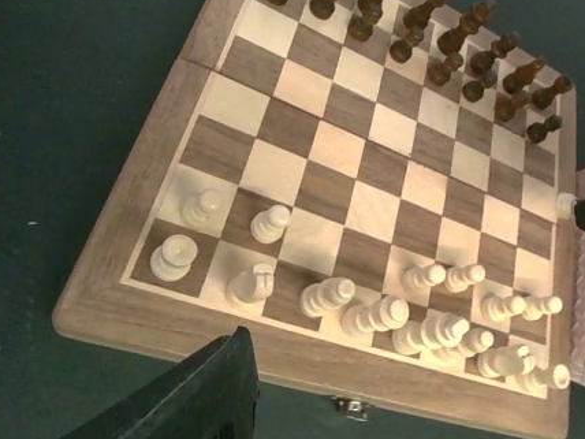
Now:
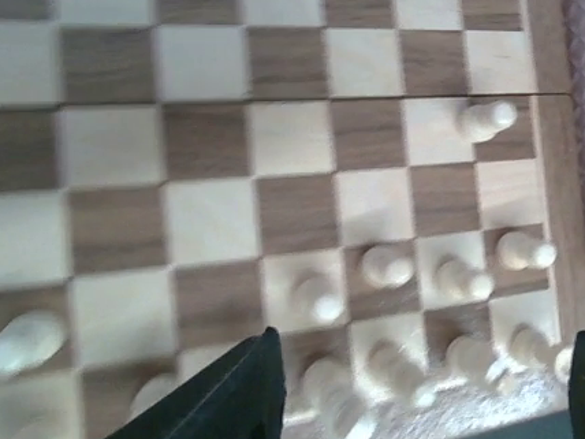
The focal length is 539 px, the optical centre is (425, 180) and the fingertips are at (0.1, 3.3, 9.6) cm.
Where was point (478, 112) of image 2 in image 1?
[523, 219]
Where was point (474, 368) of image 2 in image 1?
[497, 372]
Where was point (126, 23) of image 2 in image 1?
[363, 95]
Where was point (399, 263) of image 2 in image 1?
[468, 279]
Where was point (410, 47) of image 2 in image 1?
[494, 169]
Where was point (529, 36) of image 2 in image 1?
[557, 191]
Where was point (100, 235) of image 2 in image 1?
[314, 190]
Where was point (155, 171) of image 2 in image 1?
[352, 171]
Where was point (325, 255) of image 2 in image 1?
[425, 259]
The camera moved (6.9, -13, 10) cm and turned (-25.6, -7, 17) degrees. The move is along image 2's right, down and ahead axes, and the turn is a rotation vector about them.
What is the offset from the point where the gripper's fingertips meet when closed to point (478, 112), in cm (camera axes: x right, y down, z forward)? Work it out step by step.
Same point in image 1: (523, 219)
Lens distortion: small
Corrected for the turn = (523, 219) rotated by (25.6, 7, -17) degrees = (574, -78)
Parallax in y = -78 − 112 = -190 px
Pixels from centre = -78 − 180 = -258 px
Depth = (focal length × move down − pixels from centre × move ahead) ÷ parallax = (539 × (-13) − (-258) × 10) ÷ (-190) = (-7007 − (-2580)) ÷ (-190) = -4427 ÷ (-190) = 23.3 cm
Right of the camera = (x − centre x) × depth ÷ focal length = (478 − 425) × 23.3 ÷ 539 = 2.3 cm
Down from the camera = (y − centre y) × depth ÷ focal length = (112 − 180) × 23.3 ÷ 539 = -2.9 cm
From the fingertips = (right, down, depth) − fingertips = (2.3, -2.9, 23.3) − (0.1, 3.3, 9.6) = (2.2, -6.2, 13.7) cm
If I closed now, would that point be between the fingertips? no
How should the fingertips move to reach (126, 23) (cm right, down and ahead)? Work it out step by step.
Same point in image 1: (363, 95)
Lens distortion: small
Corrected for the turn = (363, 95) rotated by (25.6, 7, -17) degrees = (358, -167)
Parallax in x = 358 − 126 = 232 px
Pixels from centre = 358 − 425 = -67 px
Depth = (focal length × move right − pixels from centre × move ahead) ÷ parallax = (539 × 6.9 − (-67) × 10) ÷ 232 = (3719.1 − (-670)) ÷ 232 = 4389.1 ÷ 232 = 18.9 cm
Right of the camera = (x − centre x) × depth ÷ focal length = (126 − 425) × 18.9 ÷ 539 = -10.5 cm
Down from the camera = (y − centre y) × depth ÷ focal length = (23 − 180) × 18.9 ÷ 539 = -5.5 cm
From the fingertips = (right, down, depth) − fingertips = (-10.5, -5.5, 18.9) − (0.1, 3.3, 9.6) = (-10.6, -8.8, 9.3) cm
If I closed now, would that point be between the fingertips? no
